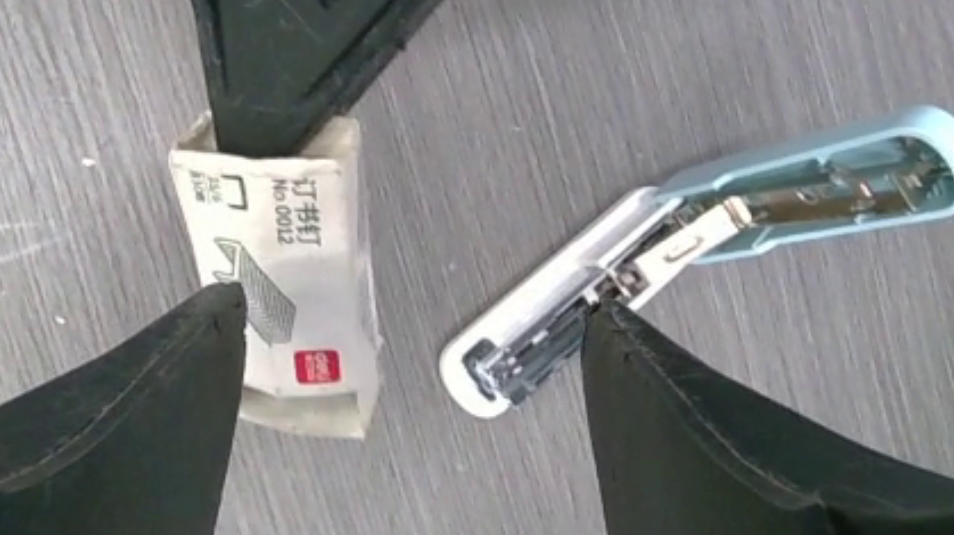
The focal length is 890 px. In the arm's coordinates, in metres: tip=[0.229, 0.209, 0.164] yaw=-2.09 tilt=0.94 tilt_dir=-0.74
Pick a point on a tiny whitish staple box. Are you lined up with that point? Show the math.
Tiny whitish staple box: pixel (274, 226)
Going straight down, the gripper lands at: (376, 301)
Offset right in the picture ≈ -0.022 m
Offset up in the picture ≈ 0.014 m
Picture right, in the arm's axes = (cos(yaw), sin(yaw)) = (cos(-2.09), sin(-2.09)) = (-0.496, -0.868)
Picture up, in the arm's axes = (-sin(yaw), cos(yaw)) = (0.868, -0.496)
Move = offset right × picture right + offset up × picture up = -0.022 × (-0.496, -0.868) + 0.014 × (0.868, -0.496) = (0.023, 0.012) m
Goal = tip + move = (0.229, 0.209) + (0.023, 0.012) = (0.252, 0.221) m
Distance to move = √(0.023² + 0.012²) = 0.026 m
Lined up (within 0.02 m)? 0.026 ≥ 0.02, so no
